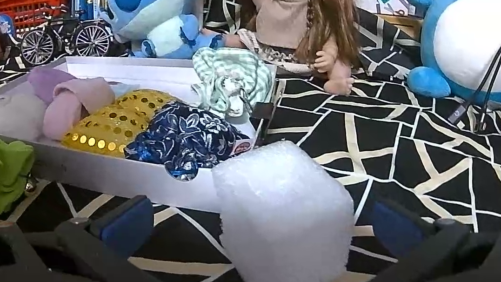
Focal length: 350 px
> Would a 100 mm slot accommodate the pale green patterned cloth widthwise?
yep
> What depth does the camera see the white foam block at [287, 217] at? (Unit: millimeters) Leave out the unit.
141
